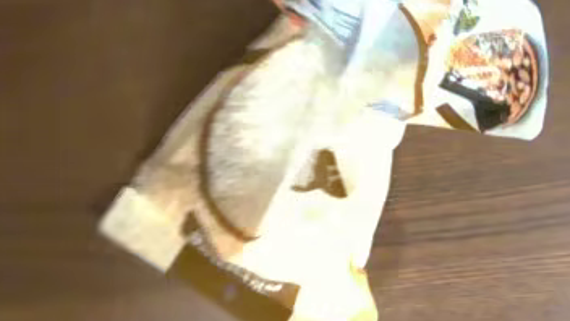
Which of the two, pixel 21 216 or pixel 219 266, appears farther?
pixel 21 216

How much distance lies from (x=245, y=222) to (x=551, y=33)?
16.8 cm

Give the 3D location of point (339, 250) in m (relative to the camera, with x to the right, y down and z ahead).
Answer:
(0.025, 0.041, 0.239)

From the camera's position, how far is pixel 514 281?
0.262 m

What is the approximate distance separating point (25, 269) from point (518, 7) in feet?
0.974

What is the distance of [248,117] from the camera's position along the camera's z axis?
9.20 inches

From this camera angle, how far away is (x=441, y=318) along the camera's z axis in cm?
27.1

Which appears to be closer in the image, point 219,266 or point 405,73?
point 405,73

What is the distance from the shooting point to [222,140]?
237mm

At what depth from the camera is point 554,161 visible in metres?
0.252

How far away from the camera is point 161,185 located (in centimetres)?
28.0

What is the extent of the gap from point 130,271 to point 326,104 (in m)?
0.164

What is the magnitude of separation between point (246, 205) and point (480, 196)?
4.68 inches

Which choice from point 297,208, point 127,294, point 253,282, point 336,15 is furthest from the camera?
point 127,294

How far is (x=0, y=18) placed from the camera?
0.978 ft

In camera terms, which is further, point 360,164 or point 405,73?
point 360,164

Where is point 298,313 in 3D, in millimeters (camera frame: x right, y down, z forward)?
(7, 78, 263)

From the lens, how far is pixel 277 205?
219mm

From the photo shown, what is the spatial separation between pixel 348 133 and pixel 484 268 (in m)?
0.105

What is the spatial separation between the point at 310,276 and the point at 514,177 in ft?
0.369

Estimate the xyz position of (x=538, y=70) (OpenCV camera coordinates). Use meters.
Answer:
(0.091, -0.032, 0.189)

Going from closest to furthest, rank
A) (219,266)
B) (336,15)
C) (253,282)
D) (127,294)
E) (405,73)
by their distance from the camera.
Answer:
(336,15) < (405,73) < (253,282) < (219,266) < (127,294)

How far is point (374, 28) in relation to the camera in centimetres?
17.8
